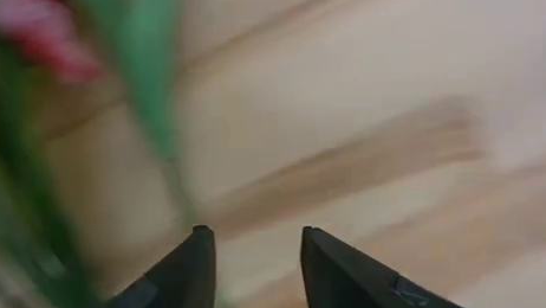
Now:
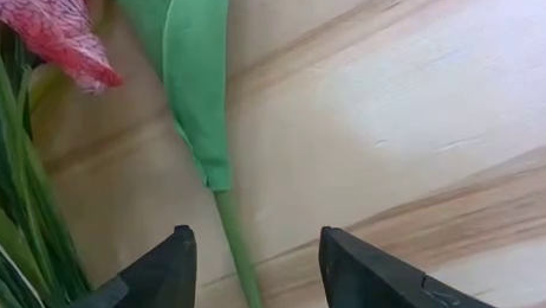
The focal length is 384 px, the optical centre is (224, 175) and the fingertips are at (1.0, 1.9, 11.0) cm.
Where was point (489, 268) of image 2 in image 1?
[376, 196]
